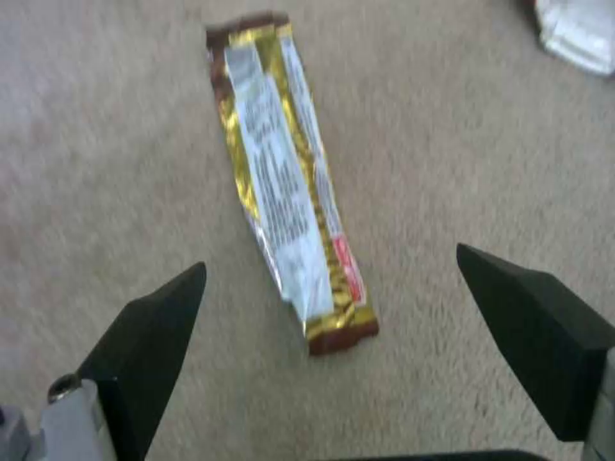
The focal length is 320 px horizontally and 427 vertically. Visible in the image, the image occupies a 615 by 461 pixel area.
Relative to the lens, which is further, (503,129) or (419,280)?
(503,129)

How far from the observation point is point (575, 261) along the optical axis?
0.22 meters

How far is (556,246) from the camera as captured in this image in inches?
8.74

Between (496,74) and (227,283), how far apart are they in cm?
25.7

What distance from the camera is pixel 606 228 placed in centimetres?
23.0

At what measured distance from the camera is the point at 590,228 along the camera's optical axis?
22.9 cm

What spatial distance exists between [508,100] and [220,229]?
9.65 inches

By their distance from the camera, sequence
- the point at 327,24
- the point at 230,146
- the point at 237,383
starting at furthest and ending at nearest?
the point at 327,24, the point at 230,146, the point at 237,383

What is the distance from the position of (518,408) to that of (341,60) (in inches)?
8.67

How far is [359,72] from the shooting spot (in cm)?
25.5

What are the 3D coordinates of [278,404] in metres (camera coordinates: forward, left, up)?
(0.175, 0.016, -0.074)

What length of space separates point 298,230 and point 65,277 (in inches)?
5.51

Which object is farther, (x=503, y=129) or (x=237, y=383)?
(x=503, y=129)

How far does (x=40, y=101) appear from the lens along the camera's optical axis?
22.0 cm

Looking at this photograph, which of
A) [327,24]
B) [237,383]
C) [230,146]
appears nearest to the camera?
[237,383]

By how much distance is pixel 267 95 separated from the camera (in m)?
0.23

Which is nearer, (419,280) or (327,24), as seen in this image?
(419,280)

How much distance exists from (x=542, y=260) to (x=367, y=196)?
0.13 metres

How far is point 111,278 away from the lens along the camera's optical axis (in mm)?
187

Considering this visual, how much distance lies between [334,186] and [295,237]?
46mm

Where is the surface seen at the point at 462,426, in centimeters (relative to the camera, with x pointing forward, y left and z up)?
(18.0, -8.9, -8.6)

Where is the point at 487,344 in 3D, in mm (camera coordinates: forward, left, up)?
(196, -112, -55)

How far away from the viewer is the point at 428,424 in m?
0.18
